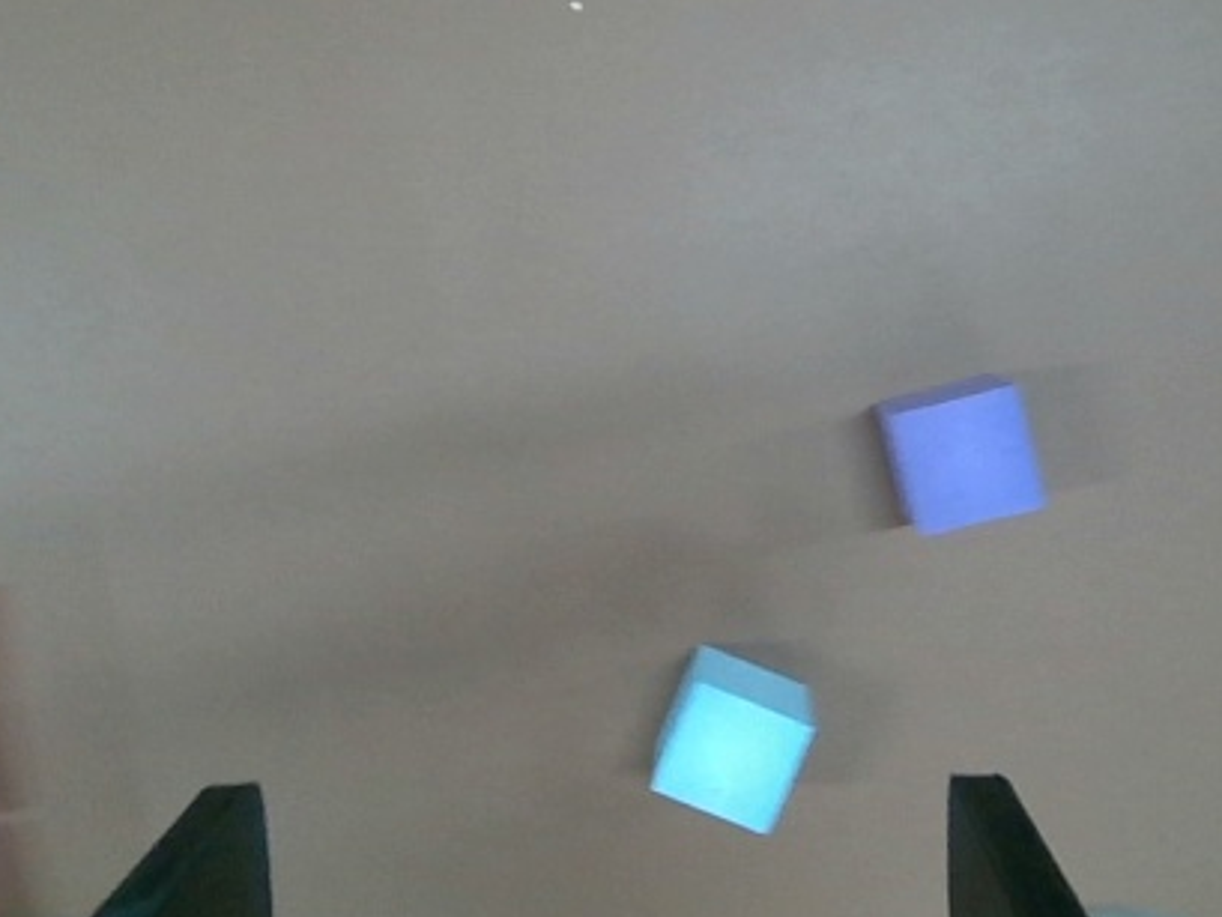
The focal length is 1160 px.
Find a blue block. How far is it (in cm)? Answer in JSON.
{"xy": [742, 724], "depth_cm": 55.3}
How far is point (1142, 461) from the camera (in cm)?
59.4
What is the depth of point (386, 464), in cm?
60.8
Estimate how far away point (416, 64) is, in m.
0.590
